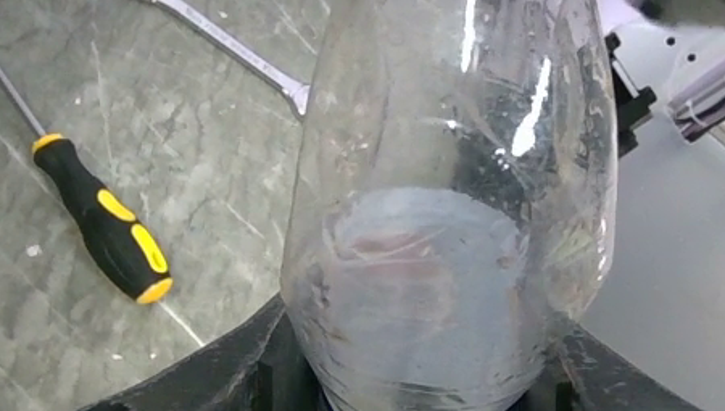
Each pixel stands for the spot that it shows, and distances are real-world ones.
Question: dist pixel 332,326 to pixel 430,228? Round it.
Answer: 1 in.

Question: Figure out whether pixel 147,60 or pixel 461,208 is nearer the camera.
Answer: Pixel 461,208.

Question: How far apart are pixel 147,60 and pixel 498,157 in real space, point to point? Round it.
Answer: 16 in.

Question: Find the depth of pixel 538,116. Round it.
Answer: 4 in.

Question: What distance is pixel 332,326 from the camera at? Round it.
Answer: 4 in.

Question: farther from camera: pixel 667,152 or pixel 498,157?
Answer: Pixel 667,152.

Question: Tell me how far into the scene pixel 430,228 sits, measured from the camera. Round it.
Answer: 4 in.

